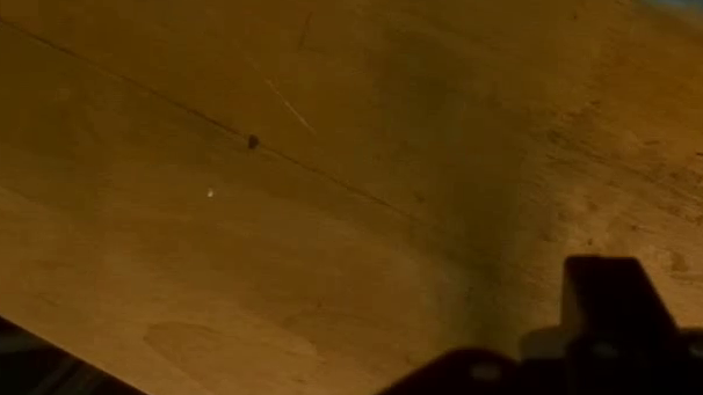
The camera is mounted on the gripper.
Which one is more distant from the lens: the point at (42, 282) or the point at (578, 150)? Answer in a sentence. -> The point at (42, 282) sits farther back.
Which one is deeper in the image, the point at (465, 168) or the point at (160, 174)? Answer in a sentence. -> The point at (160, 174), it's more distant.
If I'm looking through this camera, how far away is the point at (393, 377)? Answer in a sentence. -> I'd say 38.8 centimetres.
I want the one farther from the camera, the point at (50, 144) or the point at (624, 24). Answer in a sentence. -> The more distant is the point at (50, 144).
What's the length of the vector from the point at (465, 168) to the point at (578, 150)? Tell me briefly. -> roughly 4.7 centimetres
